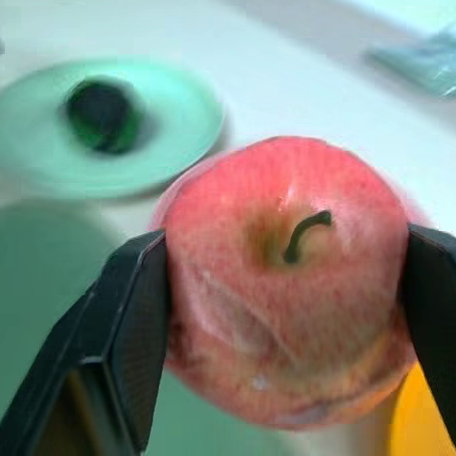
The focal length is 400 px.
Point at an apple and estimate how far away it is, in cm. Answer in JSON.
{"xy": [287, 234], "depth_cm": 8.8}
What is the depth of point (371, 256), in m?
0.09
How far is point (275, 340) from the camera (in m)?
0.08
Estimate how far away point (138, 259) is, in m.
0.07
